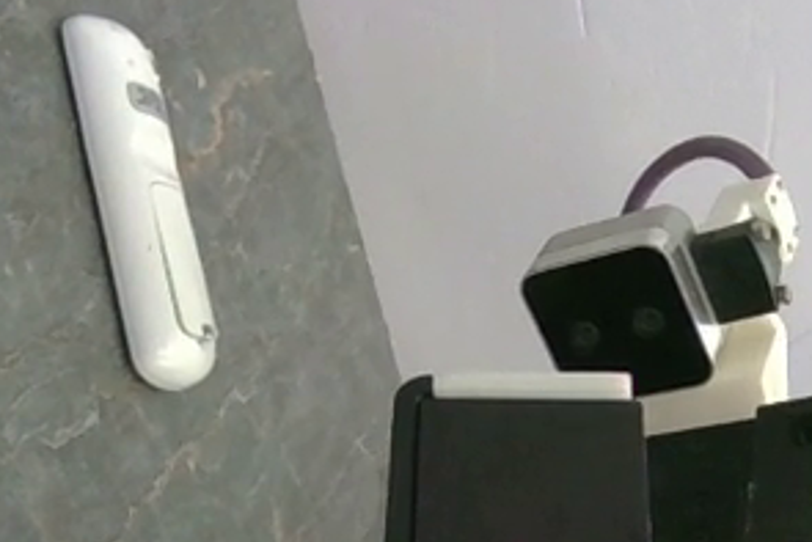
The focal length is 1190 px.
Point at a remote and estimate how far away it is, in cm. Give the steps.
Pixel: (114, 70)
Endpoints: (100, 17), (183, 390)
Apparent span = sqrt((183 - 100)^2 + (390 - 17)^2) = 382 px
Physical span ≈ 14.5 cm
Distance from the camera = focal length * physical span / apparent span = 1190 * 14.5 / 382 = 45.2 cm
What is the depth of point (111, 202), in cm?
43.8
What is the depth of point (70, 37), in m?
0.442
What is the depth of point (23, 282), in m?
0.388
